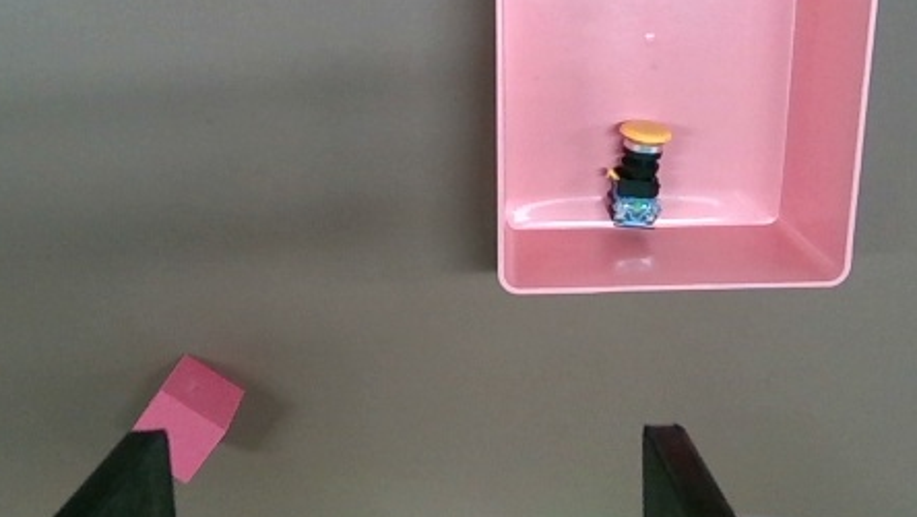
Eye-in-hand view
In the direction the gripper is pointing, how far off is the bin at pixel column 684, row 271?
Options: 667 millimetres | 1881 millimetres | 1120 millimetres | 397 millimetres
397 millimetres
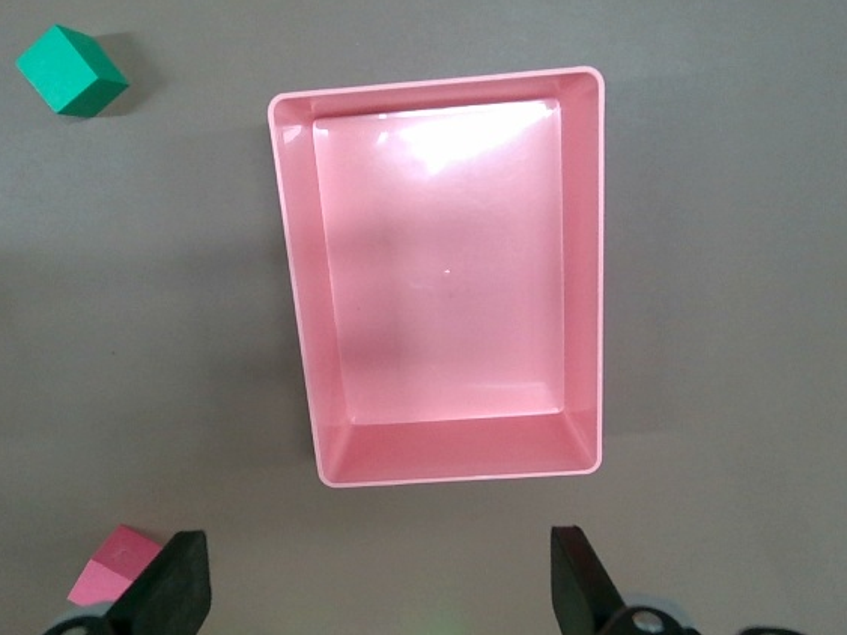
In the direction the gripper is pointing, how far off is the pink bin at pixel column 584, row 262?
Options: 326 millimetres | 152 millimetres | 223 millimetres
326 millimetres
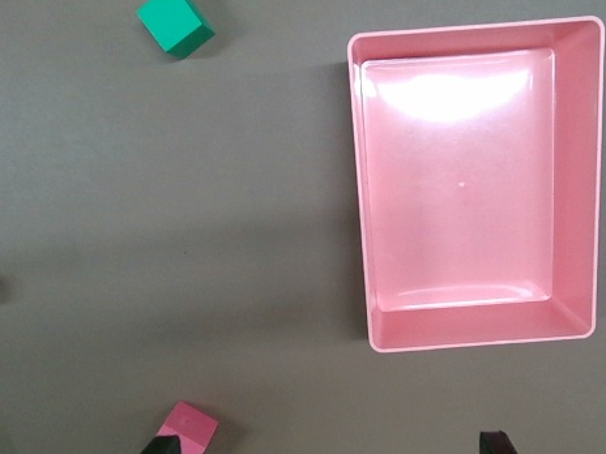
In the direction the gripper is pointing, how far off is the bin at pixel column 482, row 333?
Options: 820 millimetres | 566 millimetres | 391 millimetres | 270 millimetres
391 millimetres
